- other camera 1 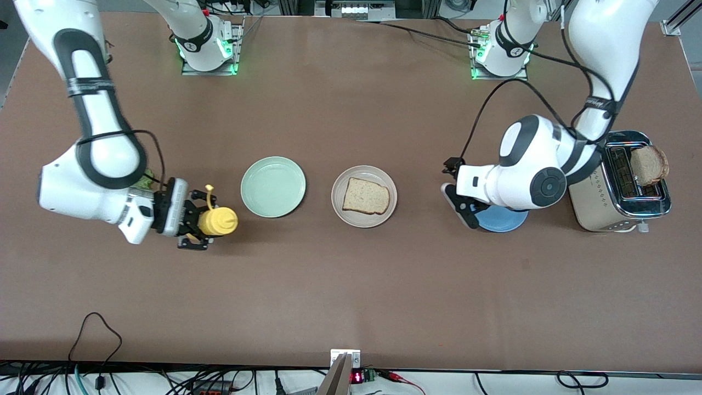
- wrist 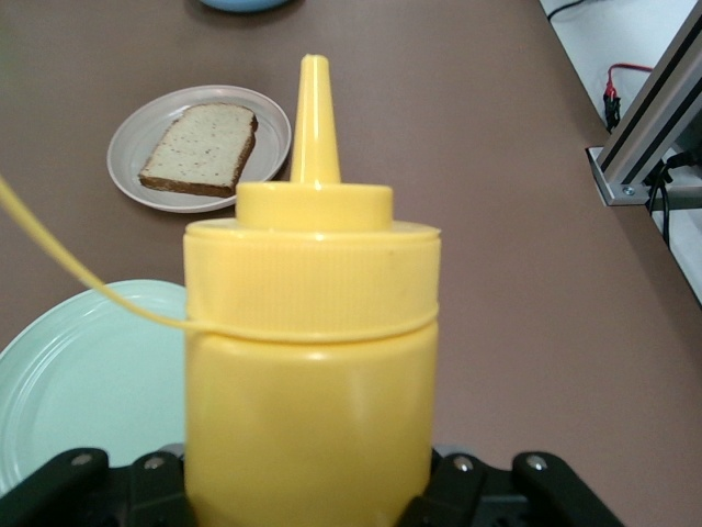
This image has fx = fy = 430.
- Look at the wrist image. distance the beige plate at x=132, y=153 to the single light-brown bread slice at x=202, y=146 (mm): 78
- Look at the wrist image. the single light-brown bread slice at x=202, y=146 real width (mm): 109
